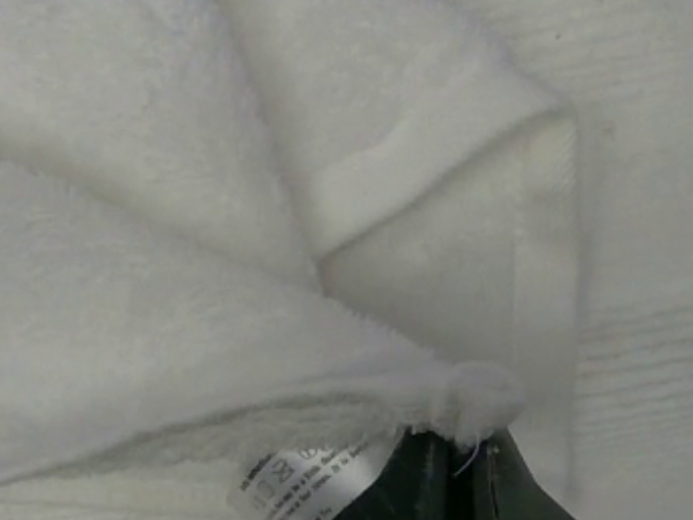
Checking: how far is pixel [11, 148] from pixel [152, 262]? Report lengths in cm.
5 cm.

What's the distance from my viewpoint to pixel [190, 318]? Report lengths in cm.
18 cm.

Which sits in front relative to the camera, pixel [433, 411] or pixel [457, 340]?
Pixel [433, 411].

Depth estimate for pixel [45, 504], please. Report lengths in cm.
23 cm.

